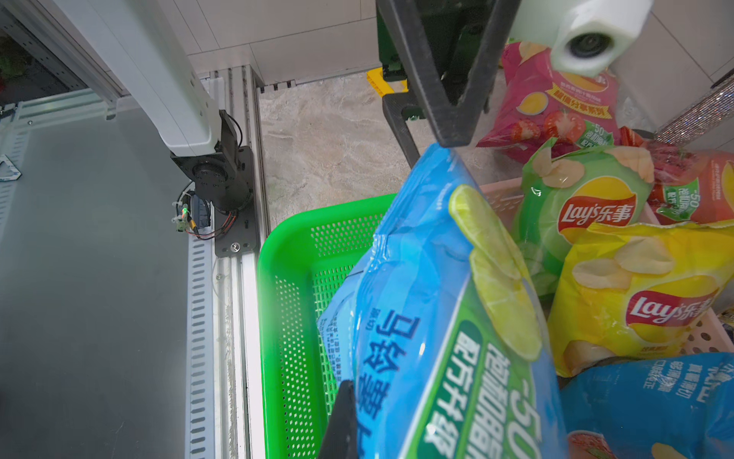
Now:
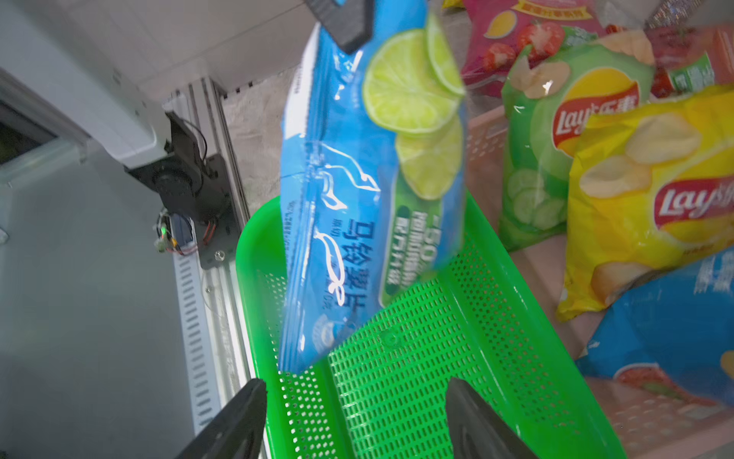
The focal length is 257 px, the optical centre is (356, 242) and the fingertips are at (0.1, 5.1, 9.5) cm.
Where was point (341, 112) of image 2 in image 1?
[420, 213]
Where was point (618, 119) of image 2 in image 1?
[615, 231]
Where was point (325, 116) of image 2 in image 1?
[402, 216]
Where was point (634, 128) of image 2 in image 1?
[625, 242]
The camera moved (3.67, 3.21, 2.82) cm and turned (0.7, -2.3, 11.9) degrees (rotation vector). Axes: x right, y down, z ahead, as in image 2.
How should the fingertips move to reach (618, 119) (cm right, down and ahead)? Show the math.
Same point in image 1: (615, 231)
Lens distortion: small, but non-square pixels can throw off triangulation
Depth by eye ≈ 19.9 cm
Right of the camera ≈ 20.4 cm
Down from the camera ≈ -9.0 cm
Offset = (right, down, depth) − fingertips = (20.4, -9.0, 19.9) − (0.1, 5.1, 9.5) = (20.3, -14.1, 10.4) cm
Would closing now pinch that exact spot? no
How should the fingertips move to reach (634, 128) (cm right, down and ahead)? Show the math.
Same point in image 1: (625, 242)
Lens distortion: small, but non-square pixels can throw off triangulation
Depth by eye ≈ 19.6 cm
Right of the camera ≈ 21.2 cm
Down from the camera ≈ -8.2 cm
Offset = (right, down, depth) − fingertips = (21.2, -8.2, 19.6) − (0.1, 5.1, 9.5) = (21.1, -13.3, 10.1) cm
Would closing now pinch that exact spot? no
